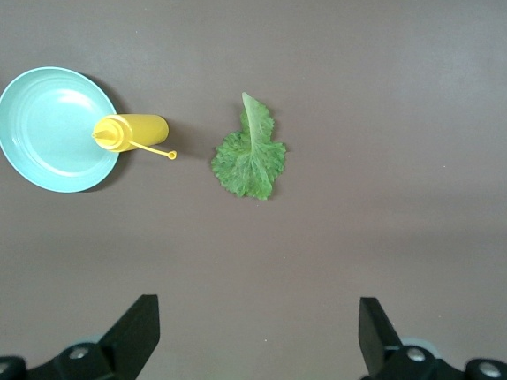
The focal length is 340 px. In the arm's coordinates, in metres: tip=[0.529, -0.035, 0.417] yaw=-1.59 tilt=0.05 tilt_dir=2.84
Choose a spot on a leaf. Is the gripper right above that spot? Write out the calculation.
Leaf: at (248, 162)
Going straight down, the gripper lands at: (279, 175)
Gap right in the image: about -0.050 m
Gap up in the image: about 0.023 m
Image right, in the arm's axes = (cos(yaw), sin(yaw)) = (cos(-1.59), sin(-1.59)) = (-0.019, -1.000)
Image up, in the arm's axes = (-sin(yaw), cos(yaw)) = (1.000, -0.019)
Move = gap right * image right + gap up * image up = -0.050 * (-0.019, -1.000) + 0.023 * (1.000, -0.019) = (0.024, 0.050) m
New position = tip + move = (0.529, -0.035) + (0.024, 0.050) = (0.553, 0.015) m
Length of the move = sqrt(0.024^2 + 0.050^2) = 0.055 m
Lined up (within 0.02 m)? 0.055 >= 0.02, so no
